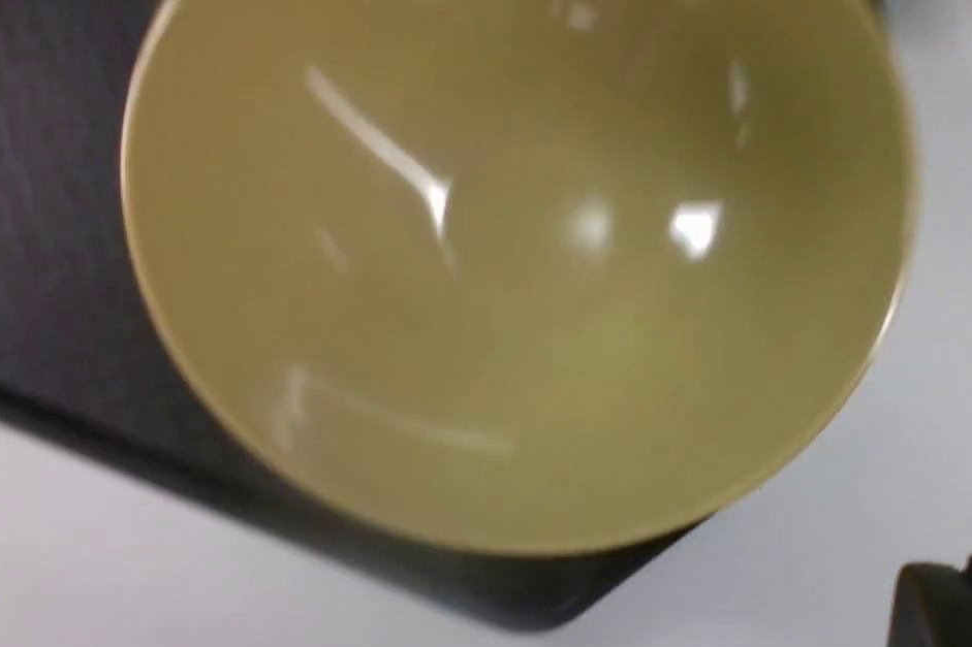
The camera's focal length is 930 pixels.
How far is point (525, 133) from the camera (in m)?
0.332
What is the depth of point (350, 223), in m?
0.318
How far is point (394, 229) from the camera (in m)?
0.327
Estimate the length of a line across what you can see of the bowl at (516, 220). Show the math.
Real size ≈ 21.5 cm
Edge pixels: (137, 278), (901, 278)
Size in pixels = 901 - 137 = 764 px
